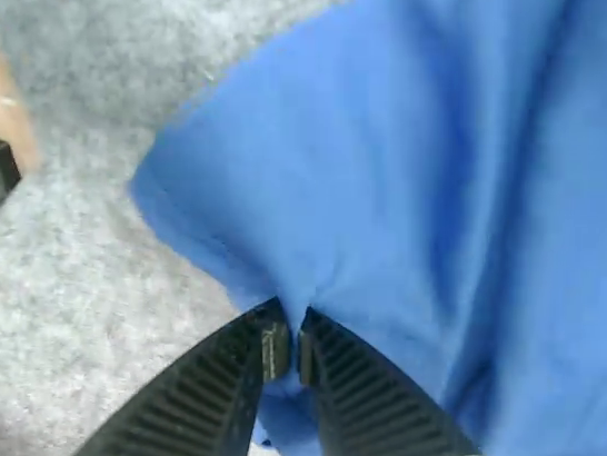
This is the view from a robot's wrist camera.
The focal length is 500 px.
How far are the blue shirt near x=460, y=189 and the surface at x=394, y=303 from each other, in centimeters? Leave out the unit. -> 3.6
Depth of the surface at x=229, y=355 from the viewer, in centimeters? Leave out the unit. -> 10.8
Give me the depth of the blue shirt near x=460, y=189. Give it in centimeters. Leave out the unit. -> 11.5
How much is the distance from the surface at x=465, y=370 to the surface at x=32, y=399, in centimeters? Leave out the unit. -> 14.1
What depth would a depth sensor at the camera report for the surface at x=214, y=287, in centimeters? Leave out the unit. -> 14.1
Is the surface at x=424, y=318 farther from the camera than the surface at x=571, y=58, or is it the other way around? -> surface at x=424, y=318
